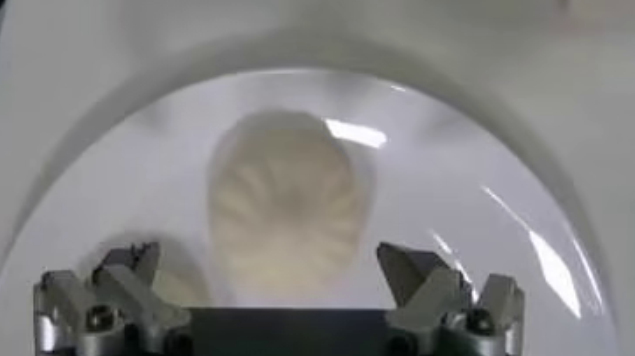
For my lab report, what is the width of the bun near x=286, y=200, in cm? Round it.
9 cm.
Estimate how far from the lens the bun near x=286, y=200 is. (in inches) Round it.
12 in.
